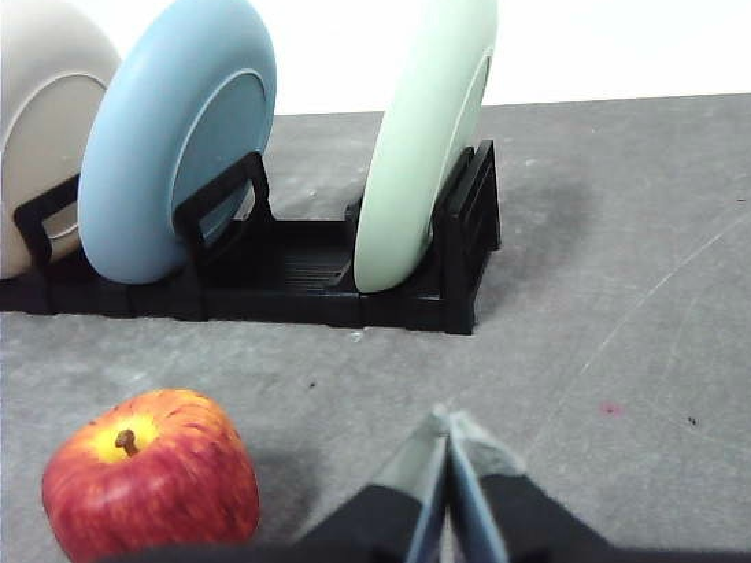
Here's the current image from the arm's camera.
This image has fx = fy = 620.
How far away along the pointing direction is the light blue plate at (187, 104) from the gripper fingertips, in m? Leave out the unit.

0.236

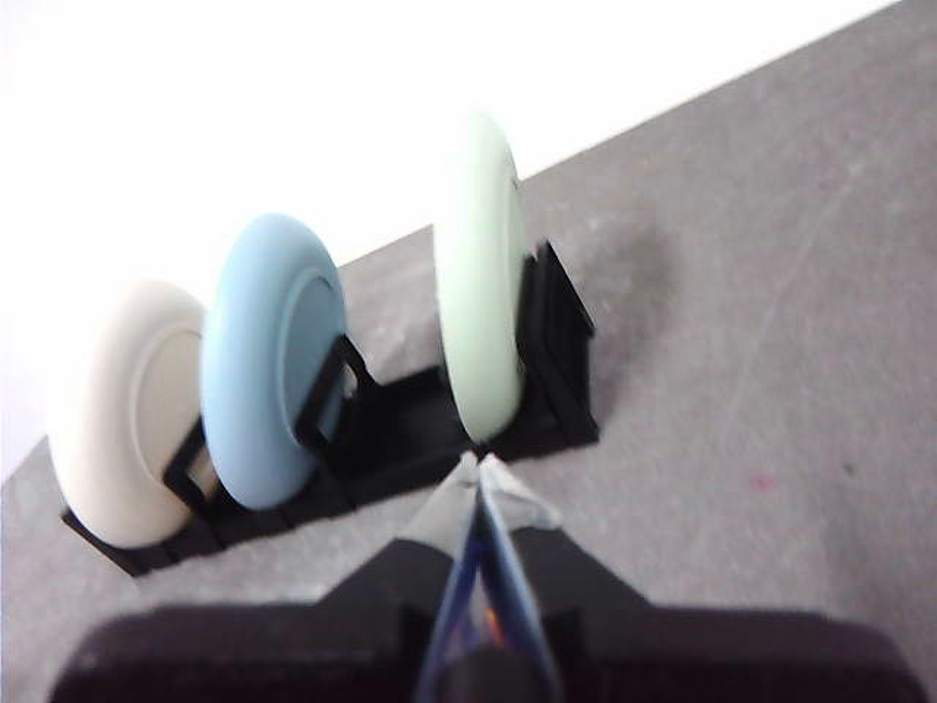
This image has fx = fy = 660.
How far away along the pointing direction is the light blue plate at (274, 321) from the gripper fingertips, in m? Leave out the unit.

0.253

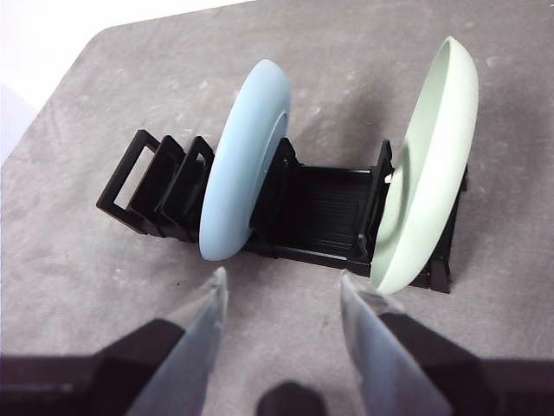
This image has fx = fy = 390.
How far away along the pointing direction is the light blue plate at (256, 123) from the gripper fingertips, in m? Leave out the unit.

0.186

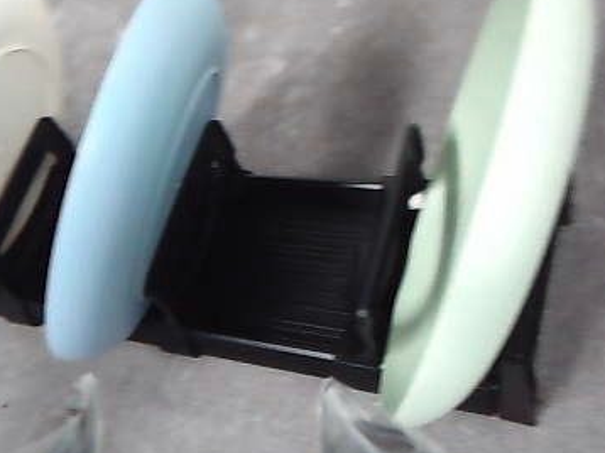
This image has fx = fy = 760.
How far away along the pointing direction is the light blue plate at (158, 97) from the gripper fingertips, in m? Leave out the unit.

0.185

